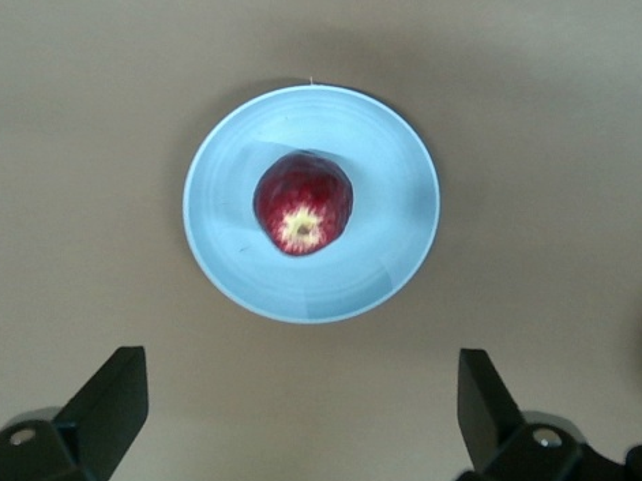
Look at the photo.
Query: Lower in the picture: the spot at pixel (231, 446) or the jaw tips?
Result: the spot at pixel (231, 446)
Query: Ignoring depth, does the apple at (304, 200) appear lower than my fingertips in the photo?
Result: no
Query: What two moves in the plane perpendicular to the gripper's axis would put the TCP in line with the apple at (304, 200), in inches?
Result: left: 0.4, then up: 1.3
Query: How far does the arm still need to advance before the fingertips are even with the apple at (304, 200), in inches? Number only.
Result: 7.0
